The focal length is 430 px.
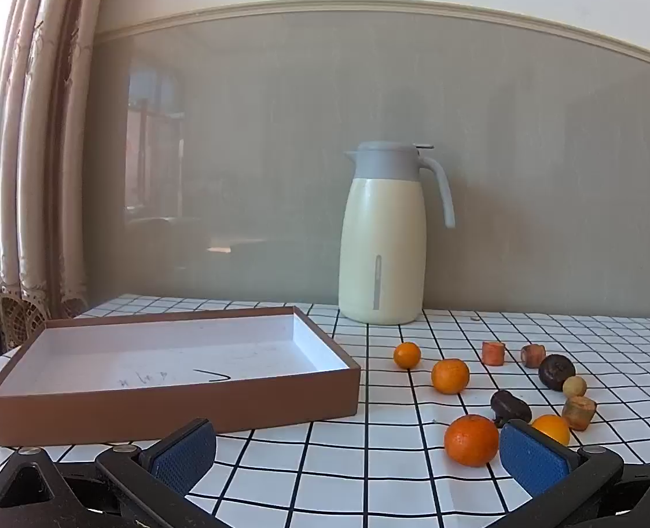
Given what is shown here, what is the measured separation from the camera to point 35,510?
5.7 centimetres

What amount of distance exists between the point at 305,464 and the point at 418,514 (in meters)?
0.096

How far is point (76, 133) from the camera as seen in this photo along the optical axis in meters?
0.720

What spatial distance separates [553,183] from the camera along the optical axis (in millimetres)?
715

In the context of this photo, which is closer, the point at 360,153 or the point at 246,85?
the point at 360,153

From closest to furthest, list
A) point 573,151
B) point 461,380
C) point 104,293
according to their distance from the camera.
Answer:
point 461,380 → point 573,151 → point 104,293

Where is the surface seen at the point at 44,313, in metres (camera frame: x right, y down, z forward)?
(-0.541, 0.076, 0.703)

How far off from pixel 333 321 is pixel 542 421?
1.316ft

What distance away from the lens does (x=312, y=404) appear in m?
0.357

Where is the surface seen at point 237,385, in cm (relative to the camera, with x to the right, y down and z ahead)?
(-7.2, 9.6, 33.3)

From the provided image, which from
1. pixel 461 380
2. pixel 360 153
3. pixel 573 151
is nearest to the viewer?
pixel 461 380

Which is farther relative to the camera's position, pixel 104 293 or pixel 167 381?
pixel 104 293

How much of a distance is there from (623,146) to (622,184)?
0.258 ft

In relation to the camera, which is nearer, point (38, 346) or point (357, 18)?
point (38, 346)

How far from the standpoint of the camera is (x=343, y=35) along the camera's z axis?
2.371 ft

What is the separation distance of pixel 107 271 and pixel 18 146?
32.7 cm

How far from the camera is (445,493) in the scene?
0.257m

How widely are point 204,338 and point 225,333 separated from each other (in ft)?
0.093

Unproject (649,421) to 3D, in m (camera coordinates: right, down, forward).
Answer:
(0.327, 0.150, 0.325)

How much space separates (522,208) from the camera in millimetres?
728

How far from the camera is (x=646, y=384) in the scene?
0.410 metres

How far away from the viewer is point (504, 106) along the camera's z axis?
27.88 inches

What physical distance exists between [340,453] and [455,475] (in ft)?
0.297
